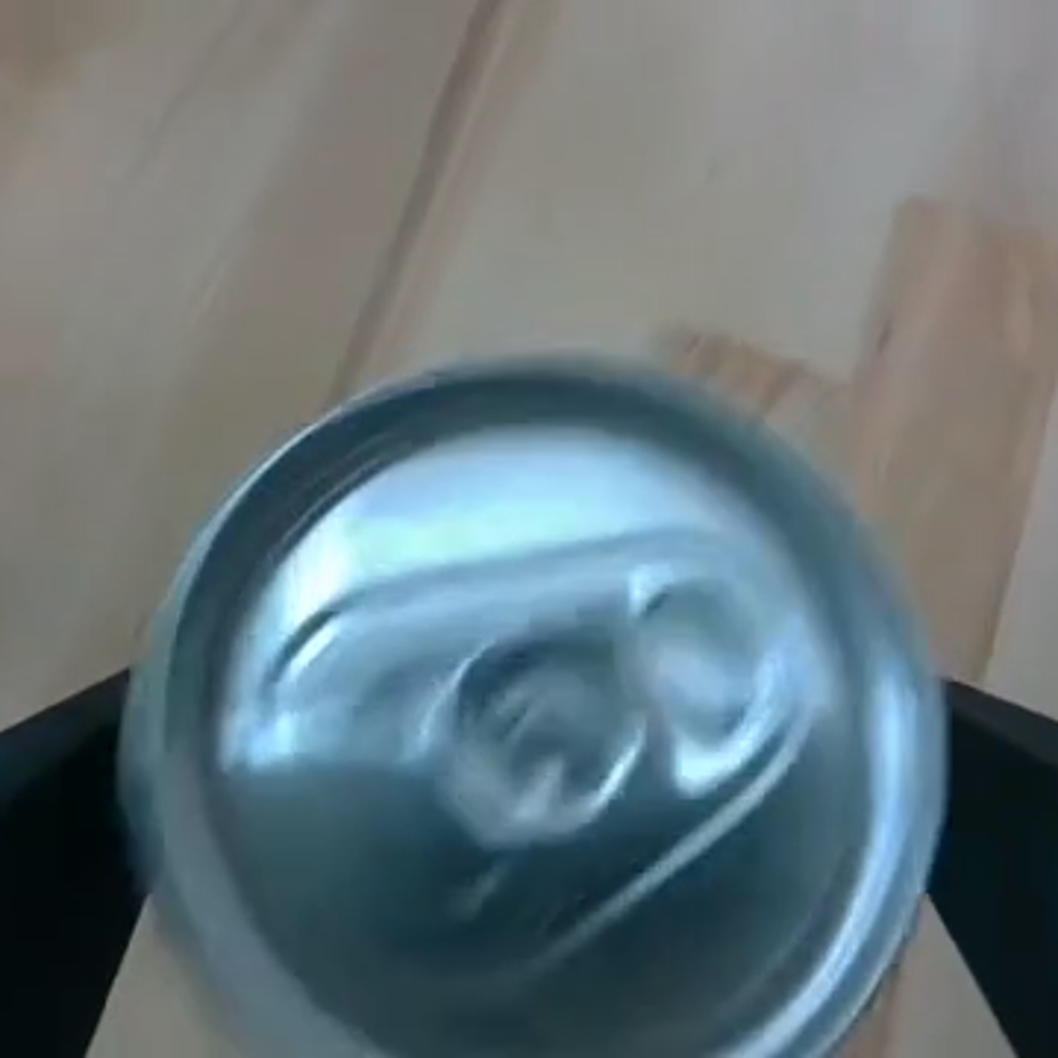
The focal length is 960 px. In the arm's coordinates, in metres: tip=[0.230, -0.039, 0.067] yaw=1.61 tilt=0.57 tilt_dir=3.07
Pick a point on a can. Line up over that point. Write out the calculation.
Can: at (536, 724)
Spot straight below the gripper: (531, 704)
Gap right in the image: about -0.003 m
Gap up in the image: about -0.003 m
Image right, in the arm's axes = (cos(yaw), sin(yaw)) = (cos(1.61), sin(1.61)) = (-0.039, 0.999)
Image up, in the arm's axes = (-sin(yaw), cos(yaw)) = (-0.999, -0.039)
Move = gap right * image right + gap up * image up = -0.003 * (-0.039, 0.999) + (-0.003) * (-0.999, -0.039) = (0.003, -0.003) m
Target = tip + move = (0.230, -0.039) + (0.003, -0.003) = (0.233, -0.042) m
Length of the move = sqrt(0.003^2 + (-0.003)^2) = 0.004 m
Lined up before moving (within 0.02 m)? 0.004 < 0.02, so yes
